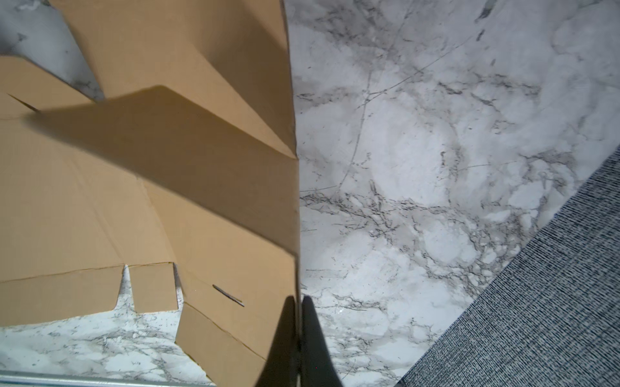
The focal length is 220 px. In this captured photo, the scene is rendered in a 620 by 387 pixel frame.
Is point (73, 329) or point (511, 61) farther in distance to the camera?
point (73, 329)

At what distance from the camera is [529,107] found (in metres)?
0.246

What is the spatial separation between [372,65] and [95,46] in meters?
0.215

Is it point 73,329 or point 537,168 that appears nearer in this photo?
point 73,329

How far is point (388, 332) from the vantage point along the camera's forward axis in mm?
356

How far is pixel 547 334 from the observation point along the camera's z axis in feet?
1.094

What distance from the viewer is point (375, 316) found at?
13.12 inches

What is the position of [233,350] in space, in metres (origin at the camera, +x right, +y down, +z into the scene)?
(-0.071, 0.157, 0.225)

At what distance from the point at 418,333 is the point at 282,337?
412 millimetres

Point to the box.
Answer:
(134, 201)

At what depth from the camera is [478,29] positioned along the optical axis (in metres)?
0.203

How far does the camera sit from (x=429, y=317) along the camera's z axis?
36.3 centimetres

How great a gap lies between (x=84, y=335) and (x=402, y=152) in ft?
1.351

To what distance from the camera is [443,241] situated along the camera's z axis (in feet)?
0.987

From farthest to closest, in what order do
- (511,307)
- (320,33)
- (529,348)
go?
1. (511,307)
2. (529,348)
3. (320,33)

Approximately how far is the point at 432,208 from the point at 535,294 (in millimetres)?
274

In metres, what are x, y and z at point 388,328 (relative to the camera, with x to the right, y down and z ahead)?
(0.141, 0.214, 0.353)

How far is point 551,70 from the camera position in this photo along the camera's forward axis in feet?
0.766
